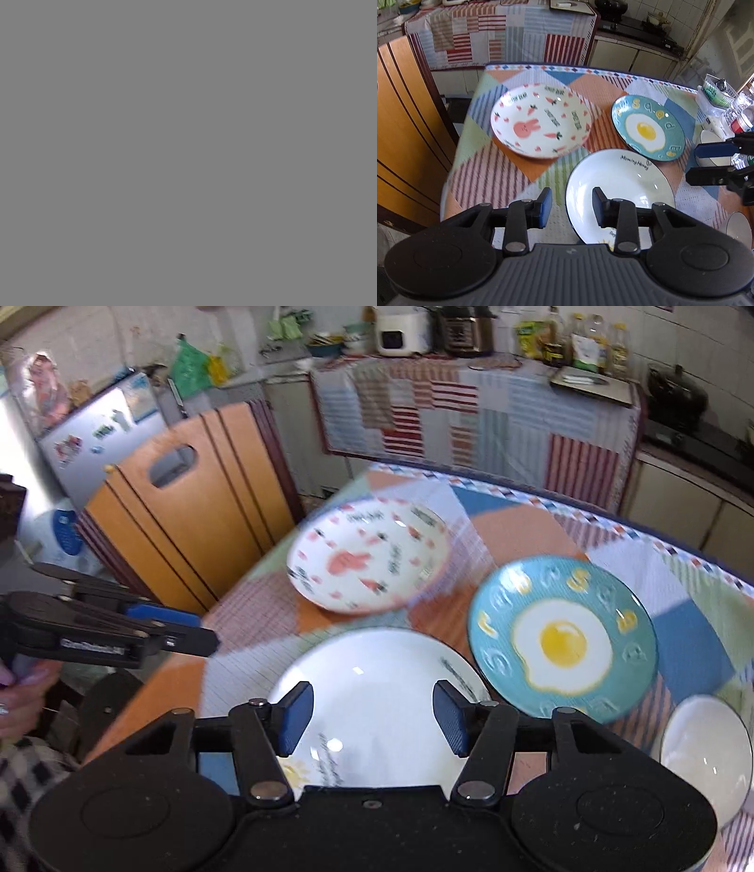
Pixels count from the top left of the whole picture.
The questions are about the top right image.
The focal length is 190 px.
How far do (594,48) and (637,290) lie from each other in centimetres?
135.6

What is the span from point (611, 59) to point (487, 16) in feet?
2.96

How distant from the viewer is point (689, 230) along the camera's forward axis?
61mm

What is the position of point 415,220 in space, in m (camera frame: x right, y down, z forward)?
(-0.371, 0.172, 0.342)

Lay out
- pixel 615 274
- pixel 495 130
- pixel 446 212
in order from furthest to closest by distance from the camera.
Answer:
pixel 495 130 > pixel 446 212 > pixel 615 274

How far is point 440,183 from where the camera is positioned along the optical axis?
508mm

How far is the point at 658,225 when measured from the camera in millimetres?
75

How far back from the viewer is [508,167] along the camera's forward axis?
12.87 inches

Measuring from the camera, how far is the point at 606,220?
103 millimetres

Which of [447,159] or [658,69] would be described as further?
[658,69]

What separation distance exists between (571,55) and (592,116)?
0.96 meters

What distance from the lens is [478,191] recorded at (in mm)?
292

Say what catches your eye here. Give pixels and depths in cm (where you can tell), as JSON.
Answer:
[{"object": "patchwork tablecloth", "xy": [506, 168], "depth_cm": 32.6}, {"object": "white rabbit-and-carrot plate", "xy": [540, 120], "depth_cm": 38.7}, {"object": "teal fried-egg plate", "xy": [648, 128], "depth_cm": 42.6}, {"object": "plastic basket", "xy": [715, 92], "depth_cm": 45.6}, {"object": "white bowl", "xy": [739, 225]}, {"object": "cloth-covered counter", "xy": [506, 33], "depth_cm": 99.2}]

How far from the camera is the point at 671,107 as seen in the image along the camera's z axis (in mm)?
511

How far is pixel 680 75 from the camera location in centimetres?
107.2

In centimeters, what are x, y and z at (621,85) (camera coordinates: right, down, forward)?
(16.5, -20.1, 52.2)

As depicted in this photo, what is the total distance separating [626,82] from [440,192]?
680 mm

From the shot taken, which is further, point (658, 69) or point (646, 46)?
point (658, 69)
